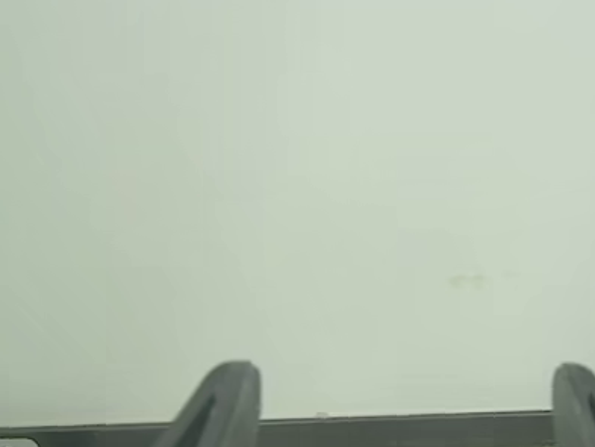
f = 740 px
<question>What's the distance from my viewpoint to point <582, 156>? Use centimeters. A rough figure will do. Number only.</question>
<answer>59</answer>
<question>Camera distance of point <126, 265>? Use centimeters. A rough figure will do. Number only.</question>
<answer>66</answer>
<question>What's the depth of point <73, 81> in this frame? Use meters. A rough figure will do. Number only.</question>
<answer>0.59</answer>
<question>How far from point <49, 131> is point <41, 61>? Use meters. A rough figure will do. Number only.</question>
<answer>0.05</answer>
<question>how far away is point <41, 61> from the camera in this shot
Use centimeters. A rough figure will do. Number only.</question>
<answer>59</answer>
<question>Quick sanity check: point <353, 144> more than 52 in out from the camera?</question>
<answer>no</answer>
